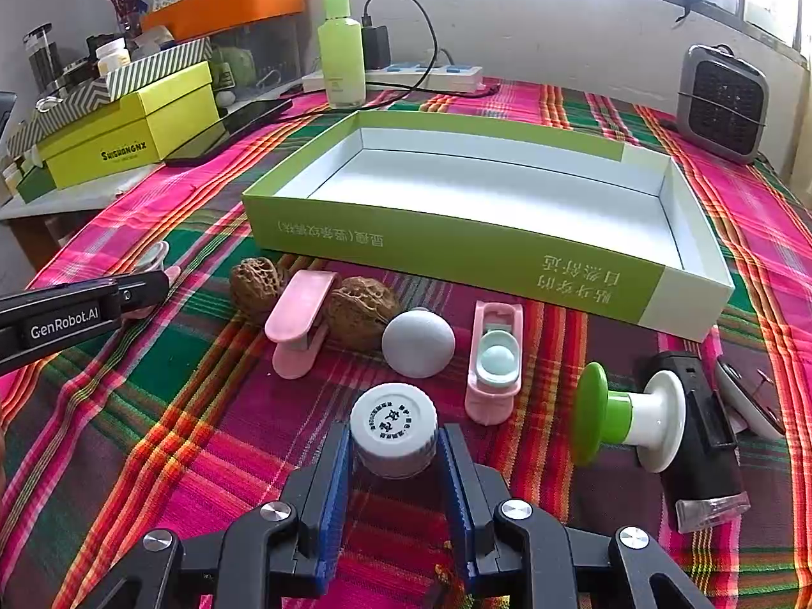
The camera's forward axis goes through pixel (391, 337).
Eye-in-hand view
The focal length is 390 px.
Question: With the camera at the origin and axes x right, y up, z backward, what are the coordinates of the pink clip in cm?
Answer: (-3.3, 0.6, -14.2)

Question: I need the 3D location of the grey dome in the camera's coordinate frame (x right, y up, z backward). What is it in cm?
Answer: (0.9, -0.1, -13.6)

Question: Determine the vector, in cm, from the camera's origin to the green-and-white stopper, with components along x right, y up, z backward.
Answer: (7.2, -2.4, -10.1)

